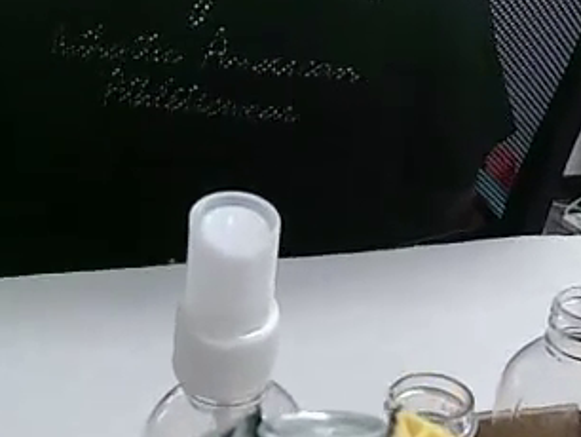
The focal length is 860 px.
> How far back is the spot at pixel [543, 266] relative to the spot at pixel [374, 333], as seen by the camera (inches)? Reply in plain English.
That's about 2.7in.
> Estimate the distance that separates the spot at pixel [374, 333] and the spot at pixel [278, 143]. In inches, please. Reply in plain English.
About 10.3in, straight-line.
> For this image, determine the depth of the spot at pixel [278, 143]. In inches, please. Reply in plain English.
Roughly 24.5in from the viewpoint.
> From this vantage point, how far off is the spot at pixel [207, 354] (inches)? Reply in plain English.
The spot at pixel [207, 354] sits about 7.7in away.
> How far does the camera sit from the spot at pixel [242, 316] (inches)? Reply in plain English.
I'd say 7.5in.
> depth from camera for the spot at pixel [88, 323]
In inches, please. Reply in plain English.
Estimated at 15.5in.
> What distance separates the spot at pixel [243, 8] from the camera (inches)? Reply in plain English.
The spot at pixel [243, 8] sits about 21.7in away.
